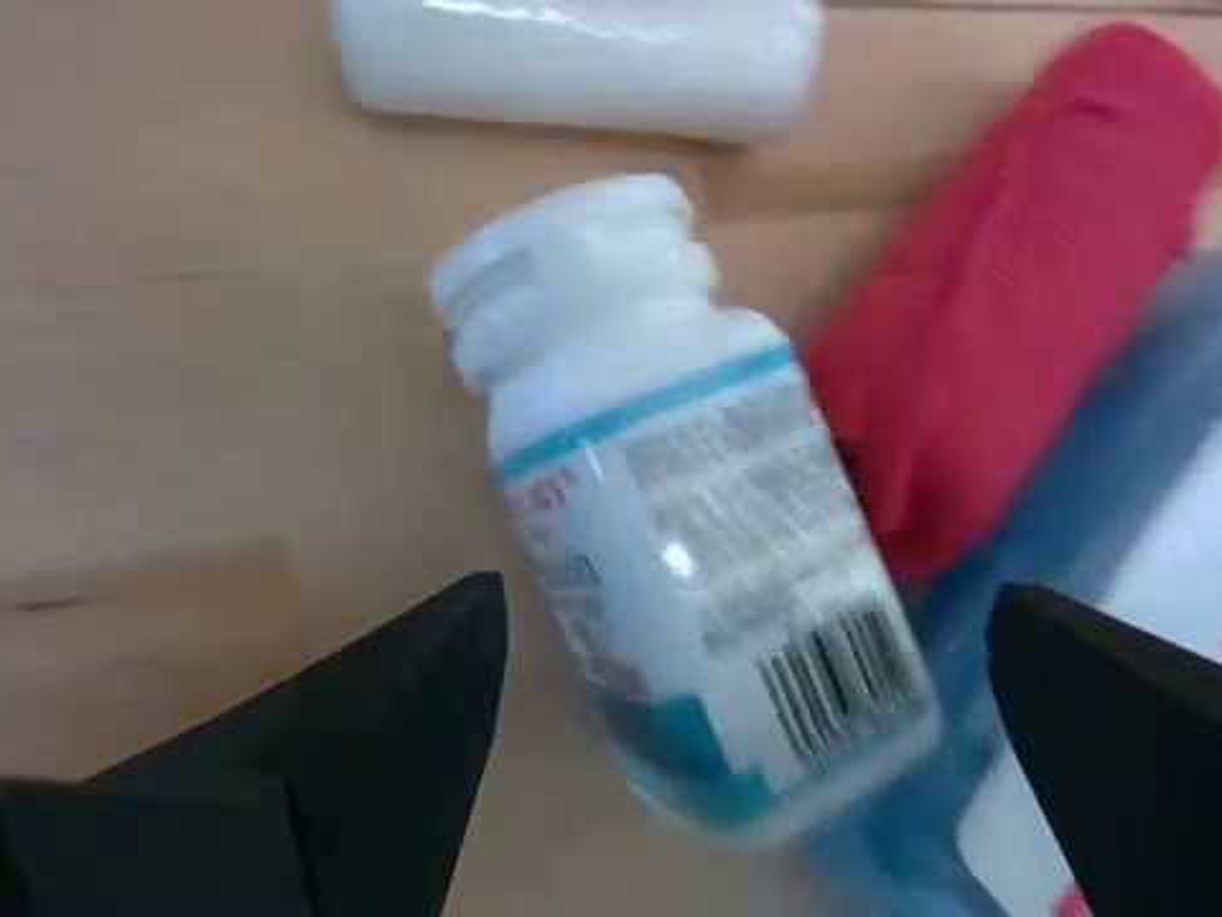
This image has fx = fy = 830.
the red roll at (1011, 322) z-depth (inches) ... 5.2
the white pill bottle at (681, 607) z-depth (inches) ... 3.8
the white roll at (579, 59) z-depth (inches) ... 5.3
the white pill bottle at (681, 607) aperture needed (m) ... 0.042
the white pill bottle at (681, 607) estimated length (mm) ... 84
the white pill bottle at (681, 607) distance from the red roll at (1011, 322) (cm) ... 7.5
